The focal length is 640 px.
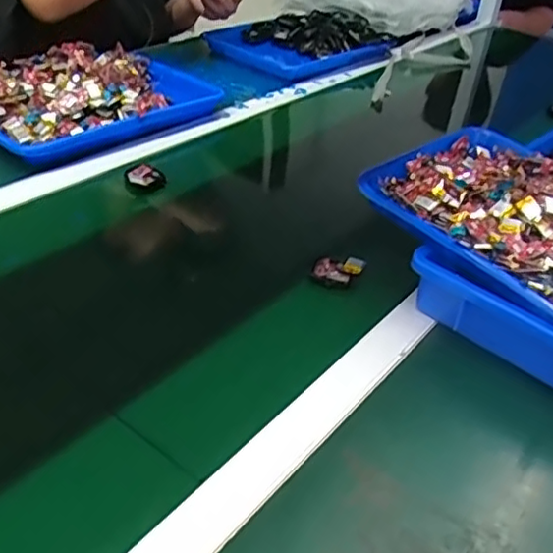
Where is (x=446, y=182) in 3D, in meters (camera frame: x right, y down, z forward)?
(0.163, -0.090, 0.598)

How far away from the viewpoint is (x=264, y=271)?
6.385ft

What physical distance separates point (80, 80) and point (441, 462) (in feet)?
2.228

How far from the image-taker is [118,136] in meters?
0.827

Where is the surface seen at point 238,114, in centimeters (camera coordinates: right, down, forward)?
(-5.7, -24.5, 96.6)

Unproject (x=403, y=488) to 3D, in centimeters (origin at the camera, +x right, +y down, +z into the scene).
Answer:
(9.0, 15.1, 44.8)

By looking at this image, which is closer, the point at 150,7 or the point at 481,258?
the point at 481,258

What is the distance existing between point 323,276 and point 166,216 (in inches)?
28.29

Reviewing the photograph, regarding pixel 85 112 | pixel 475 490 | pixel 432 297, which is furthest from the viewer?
pixel 85 112

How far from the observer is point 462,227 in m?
0.558

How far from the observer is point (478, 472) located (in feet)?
1.537

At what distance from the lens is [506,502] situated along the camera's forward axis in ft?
1.466

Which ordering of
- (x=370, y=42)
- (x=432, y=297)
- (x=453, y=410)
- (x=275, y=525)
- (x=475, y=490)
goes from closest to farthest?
(x=275, y=525)
(x=475, y=490)
(x=453, y=410)
(x=432, y=297)
(x=370, y=42)

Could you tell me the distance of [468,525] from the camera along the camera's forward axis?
43.0 cm

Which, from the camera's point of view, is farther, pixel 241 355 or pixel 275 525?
pixel 241 355

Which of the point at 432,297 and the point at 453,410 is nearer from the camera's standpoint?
the point at 453,410

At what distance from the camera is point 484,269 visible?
1.739ft

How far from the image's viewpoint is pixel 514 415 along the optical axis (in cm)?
52.2

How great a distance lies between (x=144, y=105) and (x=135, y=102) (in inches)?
0.66

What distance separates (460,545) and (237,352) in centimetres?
26.0

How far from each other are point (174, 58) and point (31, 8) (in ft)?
1.176

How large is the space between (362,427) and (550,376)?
178 mm

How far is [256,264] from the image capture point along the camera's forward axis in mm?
1963
